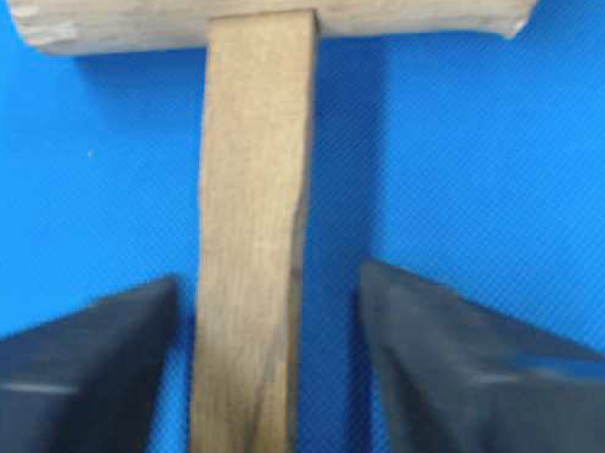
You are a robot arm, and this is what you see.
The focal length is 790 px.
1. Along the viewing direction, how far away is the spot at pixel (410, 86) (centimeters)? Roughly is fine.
It's about 16 cm away.
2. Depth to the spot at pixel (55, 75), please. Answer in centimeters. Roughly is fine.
The camera is 17 cm from the spot at pixel (55, 75).
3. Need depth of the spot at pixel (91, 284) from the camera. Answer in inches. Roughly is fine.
6 in from the camera.
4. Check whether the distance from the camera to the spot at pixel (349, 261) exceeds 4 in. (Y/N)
Y
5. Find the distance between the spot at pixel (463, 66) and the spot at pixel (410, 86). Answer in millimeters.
I get 11 mm.
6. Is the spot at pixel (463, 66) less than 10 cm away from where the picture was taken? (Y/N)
N
